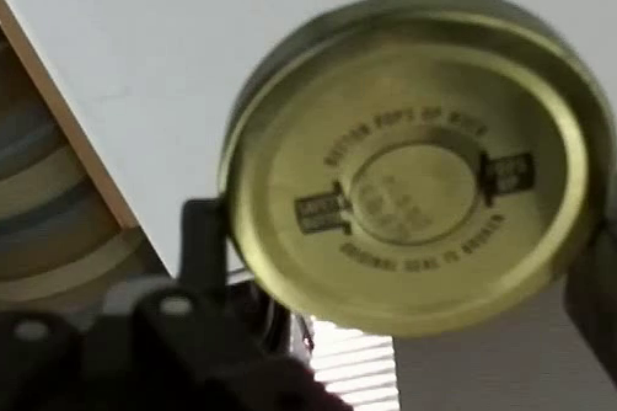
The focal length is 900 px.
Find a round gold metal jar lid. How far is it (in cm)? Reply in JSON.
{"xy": [422, 143], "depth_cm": 14.9}
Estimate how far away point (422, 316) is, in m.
0.160
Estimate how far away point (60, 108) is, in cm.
51.5
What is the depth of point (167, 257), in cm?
52.5
